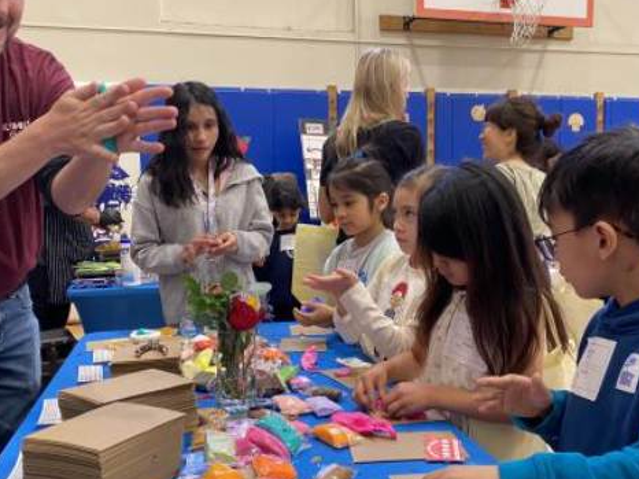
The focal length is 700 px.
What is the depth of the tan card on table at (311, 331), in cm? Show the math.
Opposite edges: (289, 329), (333, 332)
True size ≈ 16.2 cm
Apparent size = √((333 − 289)² + (332 − 329)²) = 44 px
Distance from the camera = focal length × true size ÷ apparent size = 700 × 16.2 ÷ 44 = 257.7 cm
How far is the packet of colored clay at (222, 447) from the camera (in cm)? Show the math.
Opposite edges: (220, 431), (220, 462)
True size ≈ 6.1 cm
Apparent size = 462 − 431 = 31 px
Distance from the camera = focal length × true size ÷ apparent size = 700 × 6.1 ÷ 31 = 137.7 cm
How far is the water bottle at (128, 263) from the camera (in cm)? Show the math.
Opposite edges: (126, 235), (128, 284)
True size ≈ 26.9 cm
Apparent size = √((128 − 126)² + (284 − 235)²) = 49 px
Distance from the camera = focal length × true size ÷ apparent size = 700 × 26.9 ÷ 49 = 384.3 cm
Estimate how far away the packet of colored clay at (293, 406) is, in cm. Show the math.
Opposite edges: (276, 406), (309, 406)
True size ≈ 8.0 cm
Apparent size = 309 − 276 = 33 px
Distance from the camera = focal length × true size ÷ apparent size = 700 × 8.0 ÷ 33 = 169.7 cm
